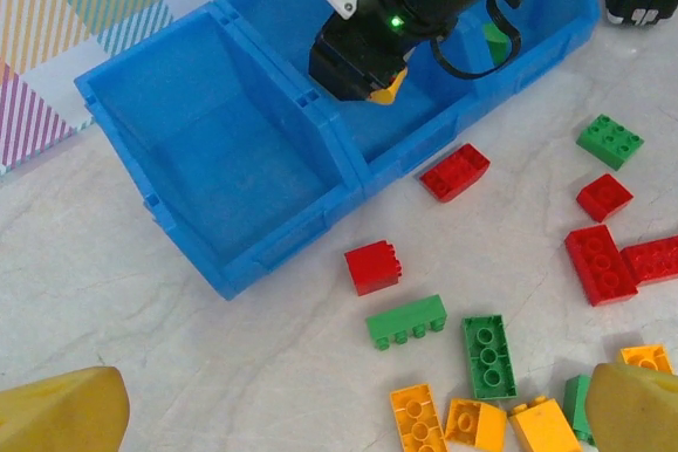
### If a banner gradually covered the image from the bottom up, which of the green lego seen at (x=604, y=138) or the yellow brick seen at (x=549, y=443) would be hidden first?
the yellow brick

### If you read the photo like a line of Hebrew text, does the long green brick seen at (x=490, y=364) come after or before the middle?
before

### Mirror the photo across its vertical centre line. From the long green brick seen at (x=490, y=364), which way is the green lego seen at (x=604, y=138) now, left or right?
left

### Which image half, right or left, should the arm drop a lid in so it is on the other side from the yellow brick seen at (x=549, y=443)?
left

